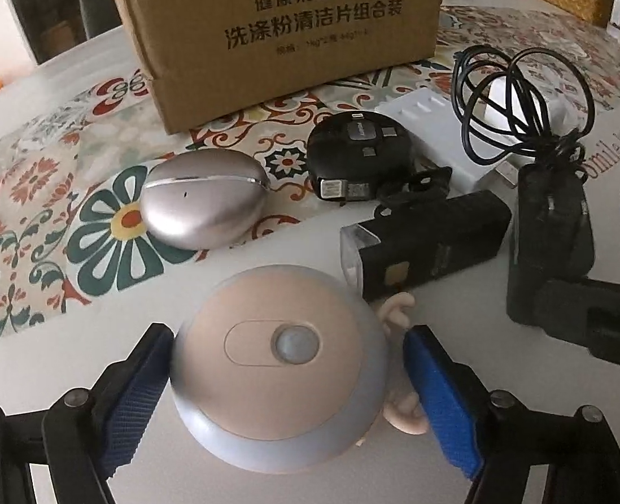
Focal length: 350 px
Is the silver egg-shaped case at (205, 207) in front of the point at (190, 345), as seen from the camera? Yes or no? Answer: no
Please compare the point at (219, 481) and the point at (491, 230) and say which is nearer to the camera. Tell me briefly. Answer: It looks like the point at (219, 481) is nearer.
how about the point at (300, 257), is it farther than 20cm from the camera
Yes or no? Answer: no
Which one is less deep in the scene, the point at (450, 343) or the point at (346, 168)? Tell me briefly. Answer: The point at (450, 343) is closer.
What's the range from the camera to the point at (276, 385)? In cm, please. No need to be exact. Tell me briefly. Answer: It's 9cm away.
If you measured straight from the point at (491, 230) to the silver egg-shaped case at (205, 207) with a ruler, what would you get? In cm, please. No need to be exact. Tell me briefly. Answer: Straight line: 12cm.
